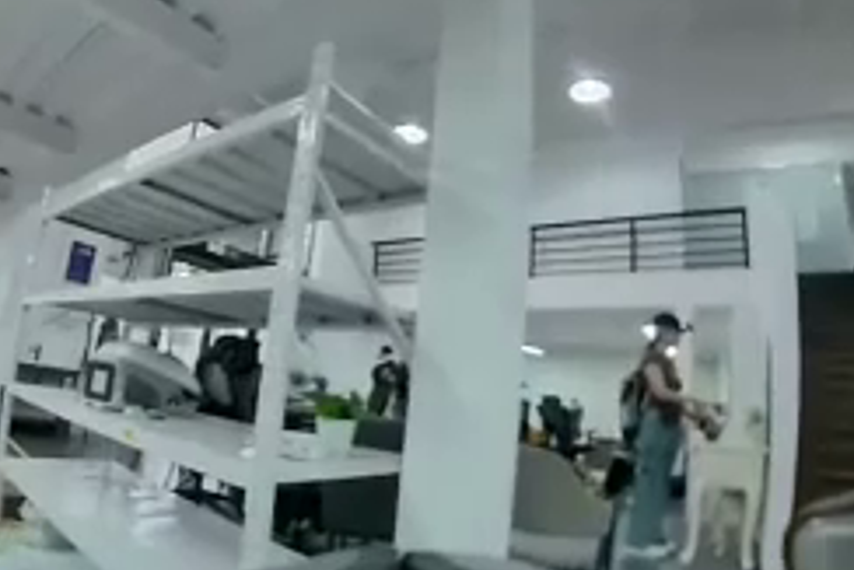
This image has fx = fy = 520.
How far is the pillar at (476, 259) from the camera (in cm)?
147.2
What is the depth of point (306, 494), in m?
2.231
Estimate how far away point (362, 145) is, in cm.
140.1
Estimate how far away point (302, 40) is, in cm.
215.1
